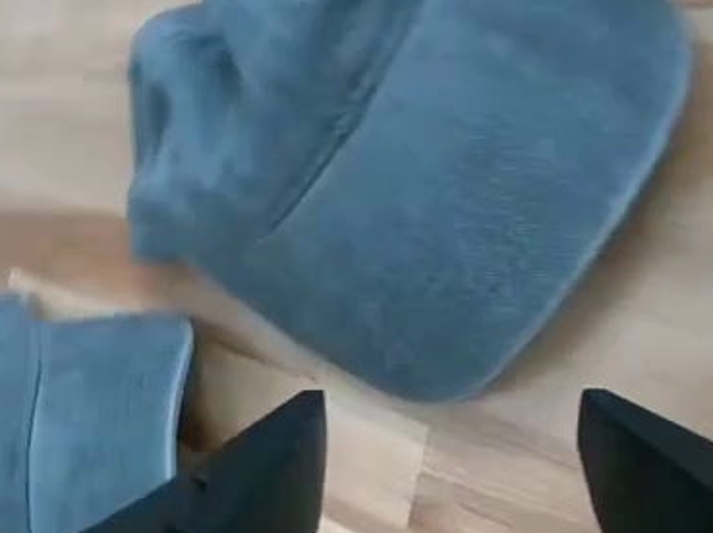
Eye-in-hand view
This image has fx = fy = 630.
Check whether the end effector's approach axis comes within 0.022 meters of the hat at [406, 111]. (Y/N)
N
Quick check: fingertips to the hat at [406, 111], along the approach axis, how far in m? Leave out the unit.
0.072
